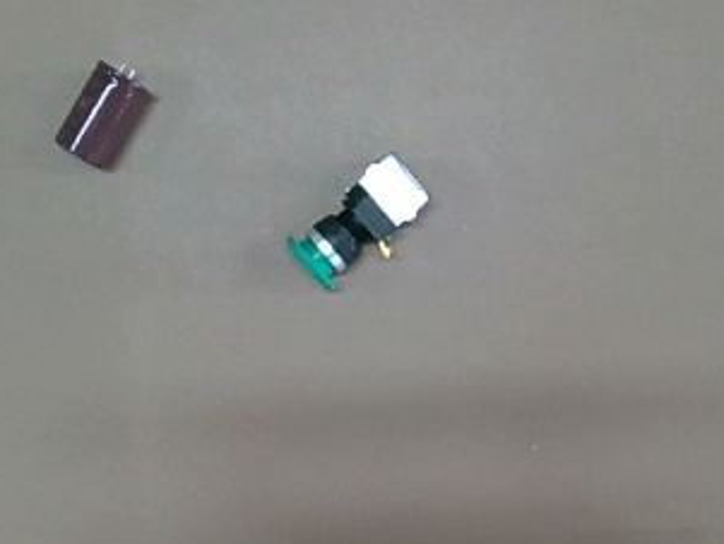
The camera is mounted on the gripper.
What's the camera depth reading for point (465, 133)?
About 54.0 centimetres.
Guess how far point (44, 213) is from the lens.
About 54.7 centimetres.
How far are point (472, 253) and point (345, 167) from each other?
About 8.8 centimetres.
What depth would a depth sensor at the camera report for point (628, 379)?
About 54.2 centimetres.
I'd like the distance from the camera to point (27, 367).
About 55.1 centimetres.
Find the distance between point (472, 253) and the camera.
About 54.2 centimetres.
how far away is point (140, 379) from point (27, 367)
About 6.7 centimetres.
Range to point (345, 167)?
About 54.2 centimetres.
